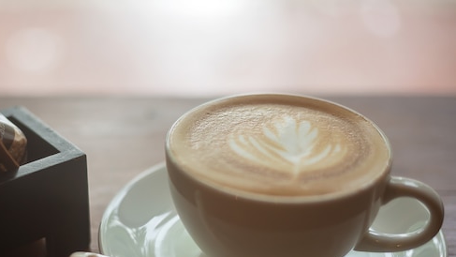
### Distance, the cup rim at (277, 196) to the coffee cup at (286, 186)? (Unit: mm)
8 millimeters.

### distance from camera to the cup rim at (277, 196)? (Unit: mm)
378 millimeters.

### Is it more than 700 millimeters from the camera to pixel (249, 251)?
No.

### What's the distance from my viewpoint to the coffee cup at (286, 186)? (Unit: mm)
383 millimeters.

